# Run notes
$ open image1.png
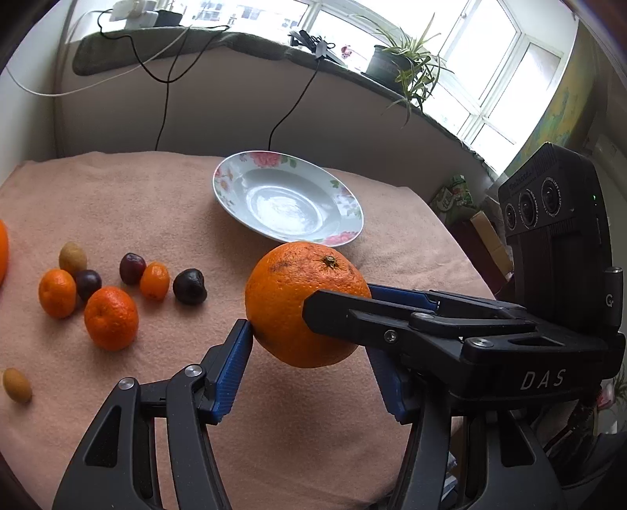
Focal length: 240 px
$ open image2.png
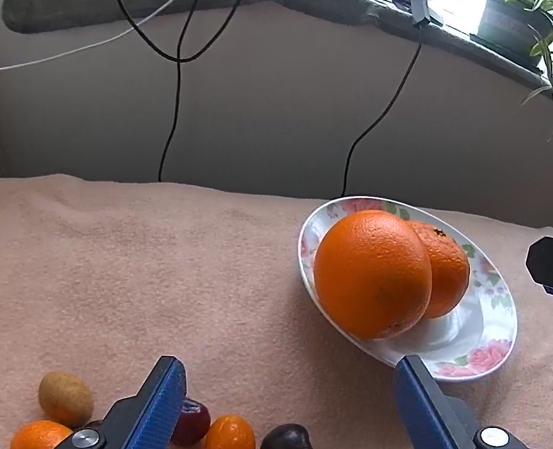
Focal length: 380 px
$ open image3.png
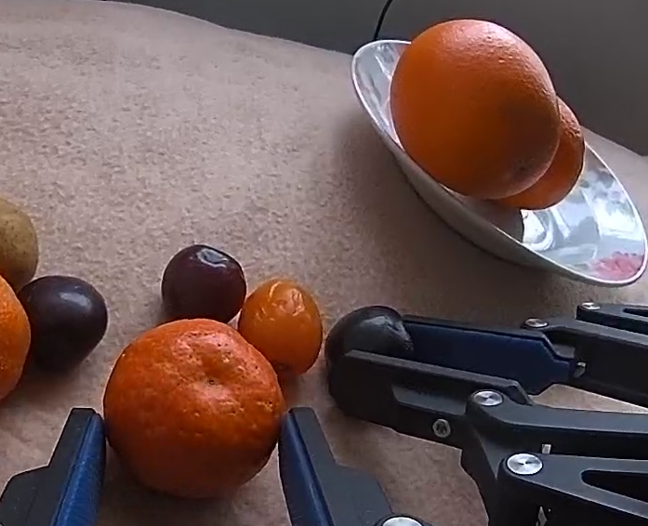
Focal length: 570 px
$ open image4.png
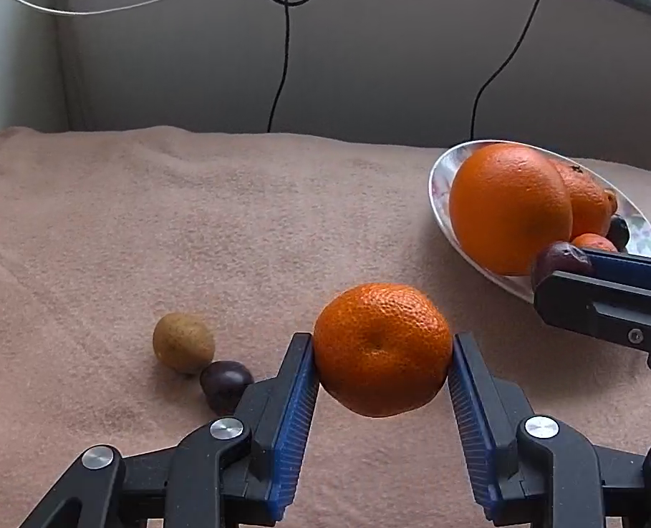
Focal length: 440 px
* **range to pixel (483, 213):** 19.7 centimeters
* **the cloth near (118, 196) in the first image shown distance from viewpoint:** 19.5 centimeters
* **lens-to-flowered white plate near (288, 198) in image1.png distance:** 29.7 centimeters
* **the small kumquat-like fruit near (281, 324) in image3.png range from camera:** 15.2 centimeters
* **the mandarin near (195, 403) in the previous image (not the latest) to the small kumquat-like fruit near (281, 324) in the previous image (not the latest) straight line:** 4.7 centimeters
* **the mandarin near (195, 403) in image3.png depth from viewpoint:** 10.9 centimeters
